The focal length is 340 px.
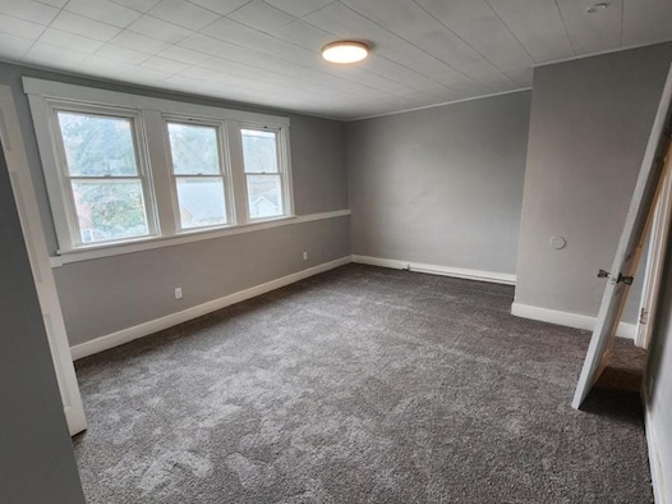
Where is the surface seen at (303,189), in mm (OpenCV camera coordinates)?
(-470, -921, 5030)

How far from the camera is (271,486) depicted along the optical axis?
1.63 m

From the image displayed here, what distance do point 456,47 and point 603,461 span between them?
2750 millimetres

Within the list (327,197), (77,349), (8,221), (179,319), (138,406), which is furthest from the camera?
(327,197)

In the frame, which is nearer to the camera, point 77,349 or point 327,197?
point 77,349

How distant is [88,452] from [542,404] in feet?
8.83

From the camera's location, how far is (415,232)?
204 inches

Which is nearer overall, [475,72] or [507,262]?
[475,72]

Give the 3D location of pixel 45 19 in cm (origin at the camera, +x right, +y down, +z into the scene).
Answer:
(-161, -129, 194)

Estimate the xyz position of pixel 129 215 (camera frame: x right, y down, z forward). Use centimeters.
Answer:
(-200, -35, 336)

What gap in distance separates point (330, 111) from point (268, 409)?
13.1 feet

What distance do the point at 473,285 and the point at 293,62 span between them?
3.41m

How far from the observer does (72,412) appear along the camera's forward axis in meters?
2.06

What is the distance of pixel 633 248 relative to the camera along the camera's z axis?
1859mm

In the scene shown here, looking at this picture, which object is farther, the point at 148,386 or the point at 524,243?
the point at 524,243

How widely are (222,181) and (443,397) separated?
10.9 ft

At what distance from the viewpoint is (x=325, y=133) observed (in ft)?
17.3

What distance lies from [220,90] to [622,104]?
361 centimetres

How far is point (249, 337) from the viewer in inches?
128

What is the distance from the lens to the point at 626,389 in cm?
217

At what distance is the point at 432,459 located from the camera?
5.63ft

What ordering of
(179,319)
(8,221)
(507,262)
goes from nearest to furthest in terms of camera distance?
(8,221), (179,319), (507,262)

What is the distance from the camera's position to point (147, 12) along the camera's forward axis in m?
1.89
